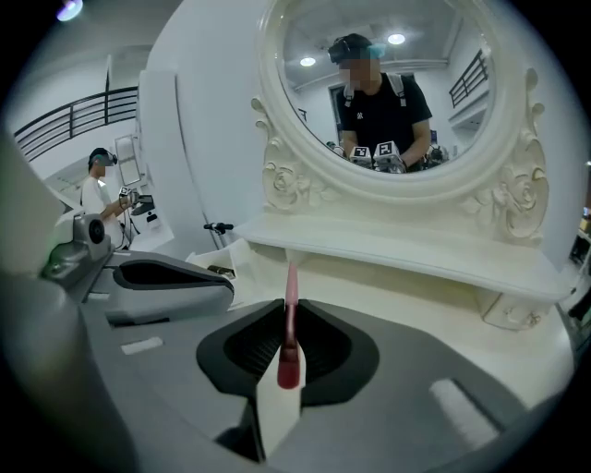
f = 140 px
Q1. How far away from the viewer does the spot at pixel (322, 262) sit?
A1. 0.322 m.

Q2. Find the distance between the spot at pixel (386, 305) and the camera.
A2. 0.192 m.

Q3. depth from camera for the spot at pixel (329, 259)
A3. 0.329 m.

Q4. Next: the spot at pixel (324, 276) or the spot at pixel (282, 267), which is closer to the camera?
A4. The spot at pixel (324, 276).

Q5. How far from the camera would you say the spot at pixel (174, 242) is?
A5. 0.741 m.

